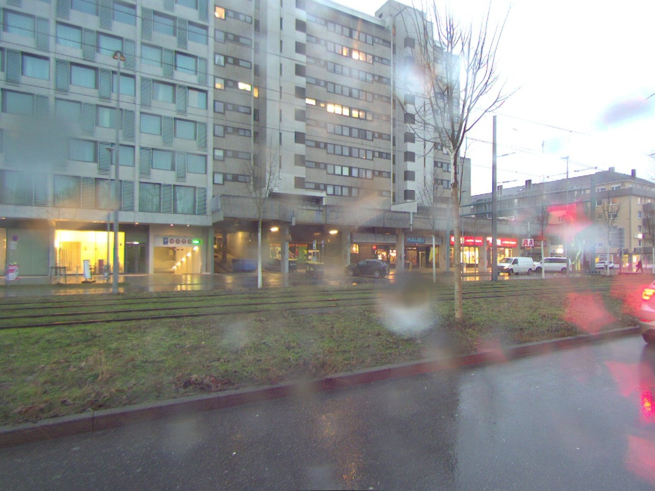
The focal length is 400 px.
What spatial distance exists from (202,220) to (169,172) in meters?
4.73

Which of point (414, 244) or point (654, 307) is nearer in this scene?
point (654, 307)

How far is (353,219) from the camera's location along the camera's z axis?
42.3m

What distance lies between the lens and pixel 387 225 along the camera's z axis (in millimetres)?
49537

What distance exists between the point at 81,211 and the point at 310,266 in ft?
60.1

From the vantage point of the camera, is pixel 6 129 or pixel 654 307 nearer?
pixel 654 307

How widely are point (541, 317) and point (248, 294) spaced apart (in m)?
8.22

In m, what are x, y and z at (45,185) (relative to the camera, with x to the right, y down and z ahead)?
(-21.07, -4.31, 30.98)

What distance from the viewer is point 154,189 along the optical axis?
114 feet

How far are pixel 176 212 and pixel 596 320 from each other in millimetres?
33307

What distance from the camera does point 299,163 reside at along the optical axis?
168ft

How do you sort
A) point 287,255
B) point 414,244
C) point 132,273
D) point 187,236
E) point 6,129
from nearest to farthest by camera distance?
1. point 6,129
2. point 132,273
3. point 187,236
4. point 287,255
5. point 414,244

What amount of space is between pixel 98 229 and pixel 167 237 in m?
5.37

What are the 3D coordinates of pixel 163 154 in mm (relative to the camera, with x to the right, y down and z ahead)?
(-14523, -7824, 36518)

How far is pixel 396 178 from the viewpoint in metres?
61.5

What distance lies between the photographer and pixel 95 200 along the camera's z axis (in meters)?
32.8

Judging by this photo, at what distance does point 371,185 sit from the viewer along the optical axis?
59.3 m

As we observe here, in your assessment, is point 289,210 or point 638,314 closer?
point 638,314

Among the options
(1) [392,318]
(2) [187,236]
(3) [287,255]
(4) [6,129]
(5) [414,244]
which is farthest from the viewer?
(5) [414,244]

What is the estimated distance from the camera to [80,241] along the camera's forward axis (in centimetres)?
3374

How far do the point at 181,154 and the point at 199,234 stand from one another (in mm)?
7229

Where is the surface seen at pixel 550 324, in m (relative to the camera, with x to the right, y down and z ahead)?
(4.04, 1.38, 7.14)

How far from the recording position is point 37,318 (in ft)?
25.4
